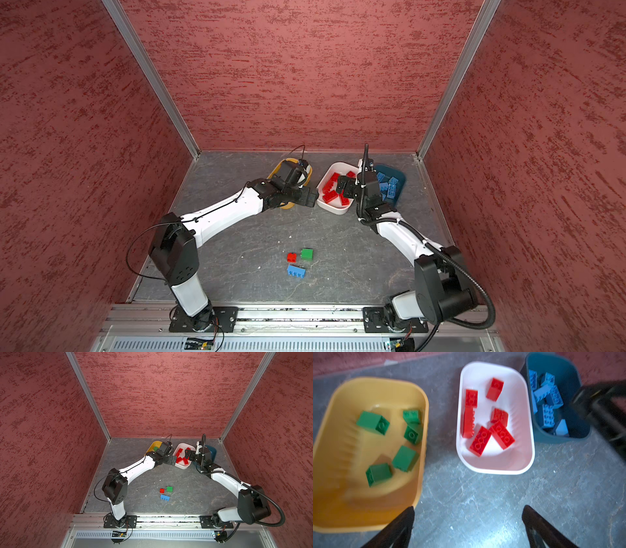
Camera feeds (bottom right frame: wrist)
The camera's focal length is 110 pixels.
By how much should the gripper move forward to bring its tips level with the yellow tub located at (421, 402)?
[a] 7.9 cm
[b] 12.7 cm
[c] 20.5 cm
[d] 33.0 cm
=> c
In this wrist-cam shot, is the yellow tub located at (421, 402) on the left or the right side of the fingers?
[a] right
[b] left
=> b
